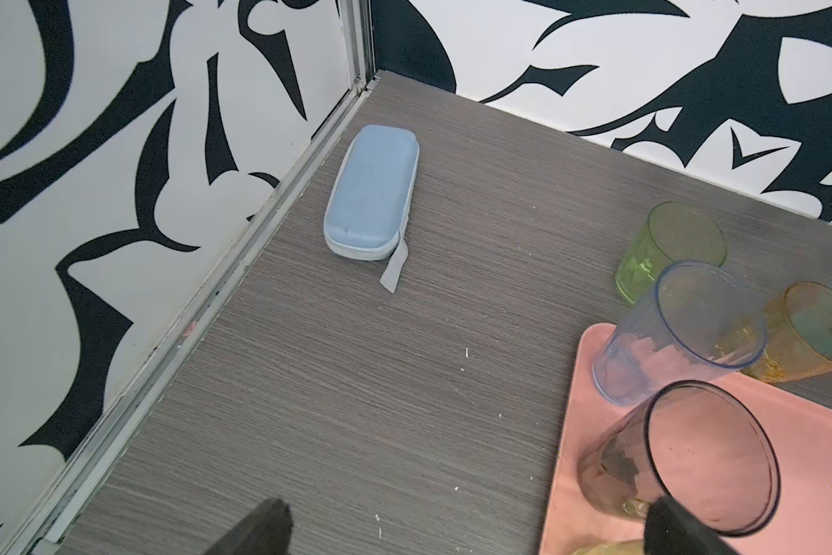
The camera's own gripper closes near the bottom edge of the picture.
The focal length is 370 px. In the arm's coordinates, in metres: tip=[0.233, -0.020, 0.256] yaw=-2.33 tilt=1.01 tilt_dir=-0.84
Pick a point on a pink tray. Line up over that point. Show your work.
Pink tray: at (819, 551)
Going straight down, the gripper lands at: (421, 539)
Gap right in the image: about 0.363 m
Gap up in the image: about -0.012 m
Image right, in the arm's axes = (cos(yaw), sin(yaw)) = (cos(-2.33), sin(-2.33)) = (-0.688, -0.725)
Image up, in the arm's axes = (-sin(yaw), cos(yaw)) = (0.725, -0.688)
Move = gap right * image right + gap up * image up = 0.363 * (-0.688, -0.725) + (-0.012) * (0.725, -0.688) = (-0.258, -0.255) m
Goal = tip + move = (0.233, -0.020) + (-0.258, -0.255) = (-0.025, -0.275) m
Length of the move = sqrt((-0.258)^2 + (-0.255)^2) = 0.363 m
Lined up before the move (within 0.02 m)? 0.363 >= 0.02, so no
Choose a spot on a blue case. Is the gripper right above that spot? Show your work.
Blue case: at (368, 208)
Going straight down, the gripper lands at: (421, 539)
Gap right in the image: about -0.073 m
Gap up in the image: about 0.288 m
Image right, in the arm's axes = (cos(yaw), sin(yaw)) = (cos(-2.33), sin(-2.33)) = (-0.688, -0.725)
Image up, in the arm's axes = (-sin(yaw), cos(yaw)) = (0.725, -0.688)
Move = gap right * image right + gap up * image up = -0.073 * (-0.688, -0.725) + 0.288 * (0.725, -0.688) = (0.259, -0.145) m
Goal = tip + move = (0.233, -0.020) + (0.259, -0.145) = (0.492, -0.165) m
Length of the move = sqrt(0.259^2 + (-0.145)^2) = 0.297 m
Lined up (within 0.02 m)? 0.297 >= 0.02, so no
